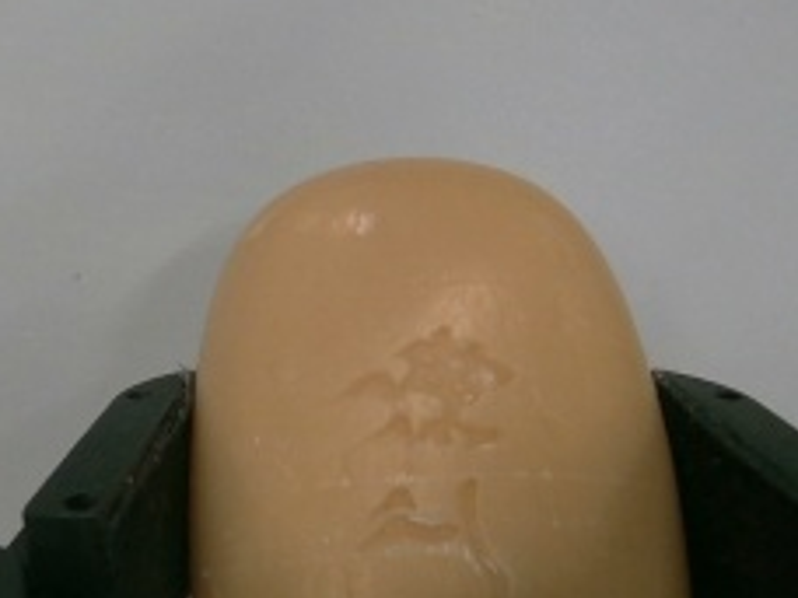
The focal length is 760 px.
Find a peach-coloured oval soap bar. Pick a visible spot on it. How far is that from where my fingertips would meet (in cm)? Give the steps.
Where the fingertips would meet: pixel (408, 432), depth ≈ 11.4 cm
Peach-coloured oval soap bar: pixel (442, 582), depth ≈ 7.2 cm
Forward = object depth - fingertip depth = 7.2 - 11.4 = -4.2 cm
Right of the fingertips ≈ 0.0 cm
Down from the fingertips ≈ 1.2 cm
Distance = √(forward² + right² + down²) = √((-4.2)² + 0.0² + 1.2²) = 4.4 cm
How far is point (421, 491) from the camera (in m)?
0.075
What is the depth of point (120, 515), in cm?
6.8
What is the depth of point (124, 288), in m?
0.135
